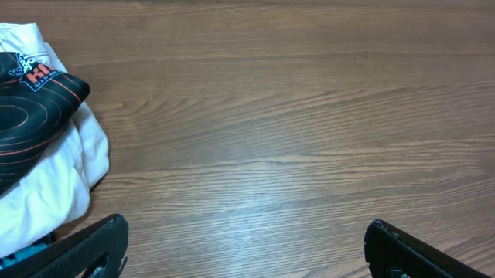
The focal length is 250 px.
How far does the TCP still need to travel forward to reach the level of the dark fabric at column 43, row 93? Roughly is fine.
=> 20 centimeters.
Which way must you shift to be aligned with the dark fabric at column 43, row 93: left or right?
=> Left.
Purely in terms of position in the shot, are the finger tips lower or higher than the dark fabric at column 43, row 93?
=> Lower.
